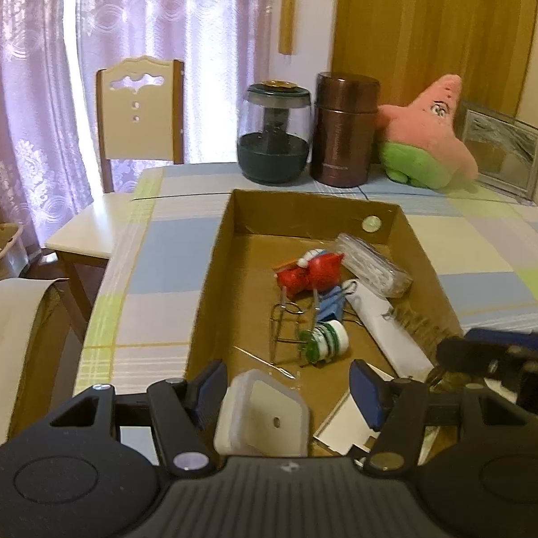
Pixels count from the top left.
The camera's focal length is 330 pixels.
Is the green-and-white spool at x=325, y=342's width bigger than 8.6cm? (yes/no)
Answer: no
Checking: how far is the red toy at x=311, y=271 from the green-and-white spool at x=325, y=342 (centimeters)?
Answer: 8.4
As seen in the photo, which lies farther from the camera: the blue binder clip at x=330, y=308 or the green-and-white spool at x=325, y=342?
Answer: blue binder clip
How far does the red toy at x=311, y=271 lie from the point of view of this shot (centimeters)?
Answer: 33.2
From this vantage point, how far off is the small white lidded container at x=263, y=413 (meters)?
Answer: 0.201
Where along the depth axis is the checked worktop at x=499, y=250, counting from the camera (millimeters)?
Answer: 457
